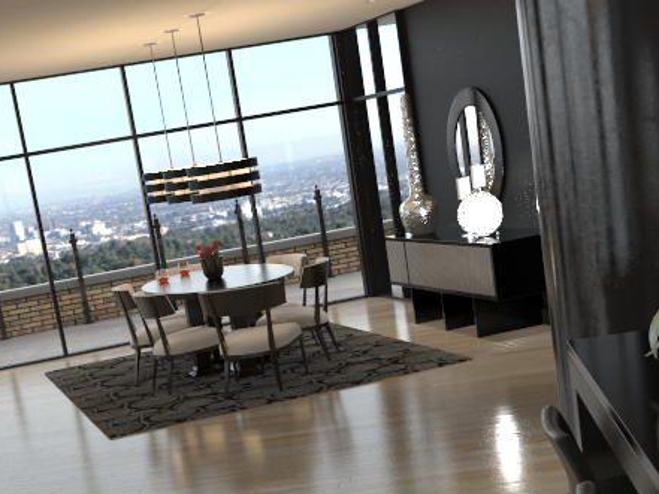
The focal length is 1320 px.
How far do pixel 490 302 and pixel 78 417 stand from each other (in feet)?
11.1

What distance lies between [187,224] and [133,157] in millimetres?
859

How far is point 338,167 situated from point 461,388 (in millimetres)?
5763

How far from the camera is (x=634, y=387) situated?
3.19 meters

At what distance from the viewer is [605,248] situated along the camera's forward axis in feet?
15.9

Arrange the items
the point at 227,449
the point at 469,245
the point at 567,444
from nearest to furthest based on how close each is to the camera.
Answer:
the point at 567,444
the point at 227,449
the point at 469,245

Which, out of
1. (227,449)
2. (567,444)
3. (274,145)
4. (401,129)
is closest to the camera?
(567,444)

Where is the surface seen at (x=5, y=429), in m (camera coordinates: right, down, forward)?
(-2.46, 1.36, 9.85)

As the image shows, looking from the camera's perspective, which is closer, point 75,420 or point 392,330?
point 75,420

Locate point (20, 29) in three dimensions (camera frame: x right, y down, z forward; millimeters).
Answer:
(-2022, -1404, 8893)

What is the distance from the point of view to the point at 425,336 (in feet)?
36.5

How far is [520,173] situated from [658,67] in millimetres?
6049

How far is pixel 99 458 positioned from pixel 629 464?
5929 mm

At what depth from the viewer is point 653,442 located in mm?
2664

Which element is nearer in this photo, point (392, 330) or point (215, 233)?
point (392, 330)

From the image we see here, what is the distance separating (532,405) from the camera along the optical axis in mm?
7960

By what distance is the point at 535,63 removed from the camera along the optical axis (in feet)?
16.0

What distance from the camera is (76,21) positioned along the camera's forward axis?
29.7 feet

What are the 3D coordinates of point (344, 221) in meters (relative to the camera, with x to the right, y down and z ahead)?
(0.15, -0.25, 14.25)

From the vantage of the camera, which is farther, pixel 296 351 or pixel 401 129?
pixel 401 129

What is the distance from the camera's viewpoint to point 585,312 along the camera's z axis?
16.0 ft

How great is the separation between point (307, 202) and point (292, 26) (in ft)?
7.29

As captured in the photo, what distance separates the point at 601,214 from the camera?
15.8 feet
